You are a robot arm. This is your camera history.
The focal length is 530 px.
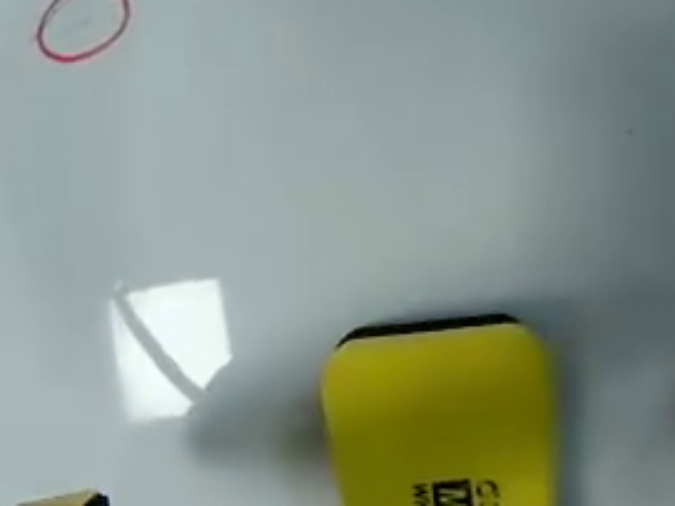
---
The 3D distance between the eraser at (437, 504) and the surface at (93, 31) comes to 7 inches.
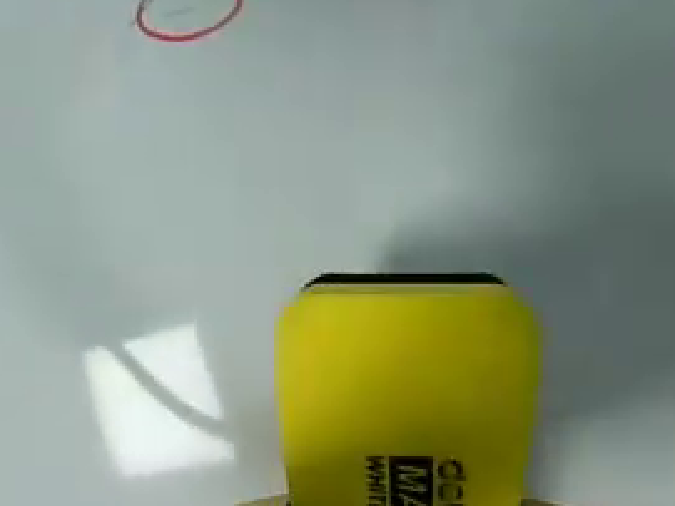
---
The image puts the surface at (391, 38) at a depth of 6 inches.
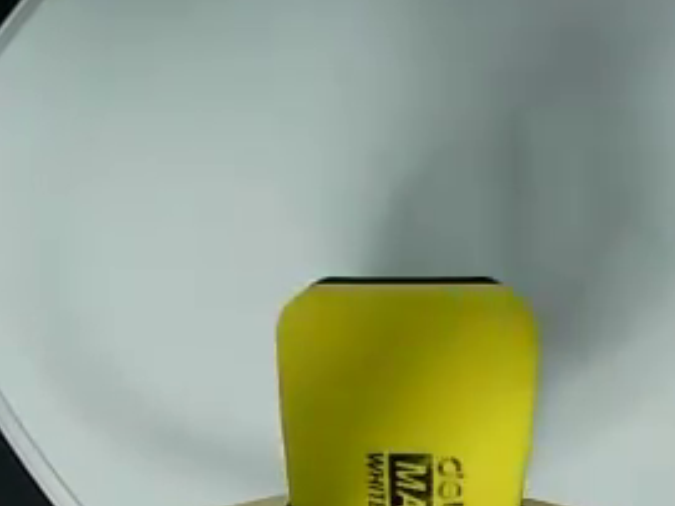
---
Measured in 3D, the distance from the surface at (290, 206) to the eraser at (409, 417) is 4 inches.
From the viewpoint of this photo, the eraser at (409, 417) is 3 inches away.
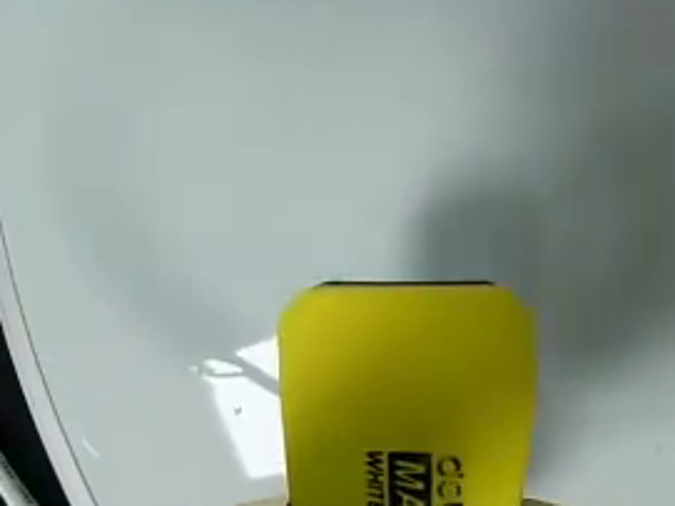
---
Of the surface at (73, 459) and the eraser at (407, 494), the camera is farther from the surface at (73, 459).
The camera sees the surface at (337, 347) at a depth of 4 inches.
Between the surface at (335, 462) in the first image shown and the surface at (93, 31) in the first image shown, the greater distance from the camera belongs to the surface at (93, 31) in the first image shown.
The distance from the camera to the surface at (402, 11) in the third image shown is 7 inches.
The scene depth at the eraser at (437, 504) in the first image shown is 4 inches.
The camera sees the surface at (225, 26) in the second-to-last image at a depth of 7 inches.
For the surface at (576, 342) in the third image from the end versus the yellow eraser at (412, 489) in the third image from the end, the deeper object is the surface at (576, 342) in the third image from the end.
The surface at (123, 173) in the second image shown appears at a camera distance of 6 inches.
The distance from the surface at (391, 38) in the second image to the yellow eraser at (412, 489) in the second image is 5 inches.
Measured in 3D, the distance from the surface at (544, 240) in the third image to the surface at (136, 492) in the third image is 8 inches.
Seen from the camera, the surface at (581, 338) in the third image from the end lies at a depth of 6 inches.
